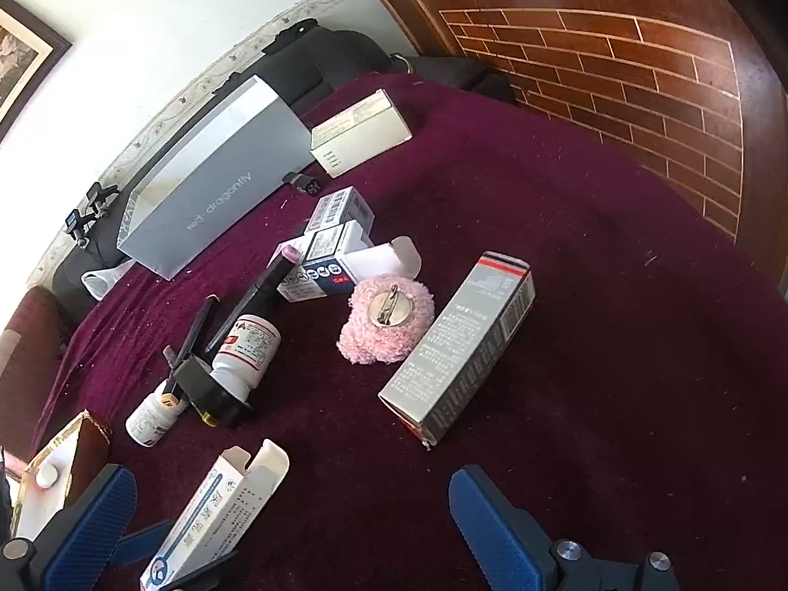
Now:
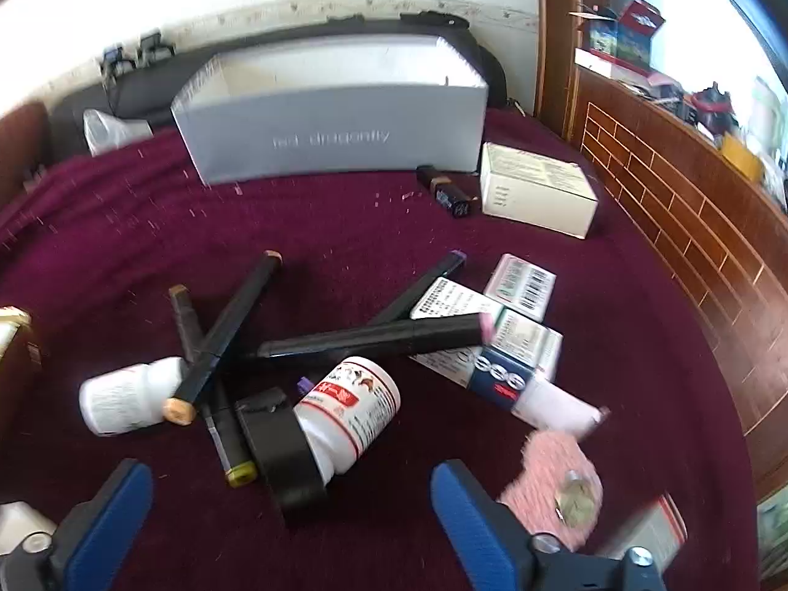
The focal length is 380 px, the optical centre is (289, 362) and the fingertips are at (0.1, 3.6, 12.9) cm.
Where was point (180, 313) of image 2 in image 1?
[169, 359]
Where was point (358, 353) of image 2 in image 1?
[240, 315]
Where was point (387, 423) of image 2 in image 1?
[277, 343]
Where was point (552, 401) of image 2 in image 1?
[357, 262]
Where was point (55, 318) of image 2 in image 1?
[111, 412]
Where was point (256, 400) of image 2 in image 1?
[182, 365]
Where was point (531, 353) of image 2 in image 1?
[332, 245]
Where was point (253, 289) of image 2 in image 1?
[200, 321]
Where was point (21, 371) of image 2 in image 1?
[99, 449]
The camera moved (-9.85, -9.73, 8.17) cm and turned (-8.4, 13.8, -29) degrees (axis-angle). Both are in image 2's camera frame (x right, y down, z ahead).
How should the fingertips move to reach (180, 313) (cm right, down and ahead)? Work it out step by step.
In image 1: (169, 359)
Lens distortion: small
Without the rotation = (169, 359) rotated by (8.4, -13.8, 29) degrees = (92, 210)
Disparity in y = 210 − 313 = -103 px
Pixels from centre = 210 − 362 = -152 px
Depth = (focal length × move down − pixels from centre × move ahead) ÷ disparity = (380 × (-9.73) − (-152) × 8.17) ÷ (-103) = (-3697.4 − (-1241.84)) ÷ (-103) = -2455.56 ÷ (-103) = 23.8 cm
Right of the camera ≈ -7.1 cm
Down from the camera ≈ -3.2 cm
Offset = (right, down, depth) − fingertips = (-7.1, -3.2, 23.8) − (0.1, 3.6, 12.9) = (-7.2, -6.8, 10.9) cm
Would closing now pinch that exact spot? no
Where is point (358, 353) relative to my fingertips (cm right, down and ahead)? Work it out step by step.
In image 1: (240, 315)
Lens distortion: small
Without the rotation = (240, 315) rotated by (8.4, -13.8, 29) degrees = (190, 211)
Disparity in x = 190 − 358 = -168 px
Pixels from centre = 190 − 289 = -99 px
Depth = (focal length × move right − pixels from centre × move ahead) ÷ disparity = (380 × (-9.85) − (-99) × 8.17) ÷ (-168) = (-3743 − (-808.83)) ÷ (-168) = -2934.17 ÷ (-168) = 17.5 cm
Right of the camera = (x − centre x) × depth ÷ focal length = (358 − 289) × 17.5 ÷ 380 = 3.2 cm
Down from the camera = (y − centre y) × depth ÷ focal length = (353 − 362) × 17.5 ÷ 380 = -0.4 cm
Offset = (right, down, depth) − fingertips = (3.2, -0.4, 17.5) − (0.1, 3.6, 12.9) = (3.1, -4.0, 4.6) cm
Would closing now pinch that exact spot? no
